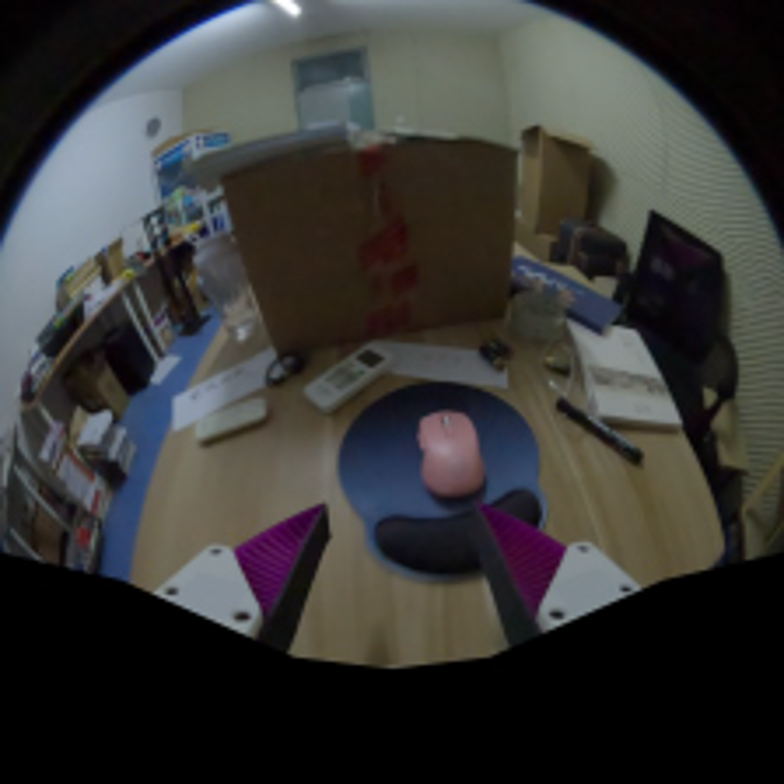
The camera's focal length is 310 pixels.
Prompt: Not the pixel distance, the real one: how far is the cardboard box at x=337, y=243 from the mouse at x=453, y=467 (cm)? Number only.
Response: 31.7

Prompt: depth from camera for the mouse
Report lengths in cm. Number only.
Response: 28.2

Prompt: Is the breadth of the mouse smaller than 3 centimeters? Write 1 for yes and 0 for no.
Response: 0

Prompt: Tell me the distance between the camera and the cardboard box at x=337, y=243. Report lengths in cm. Number only.
Response: 37.6

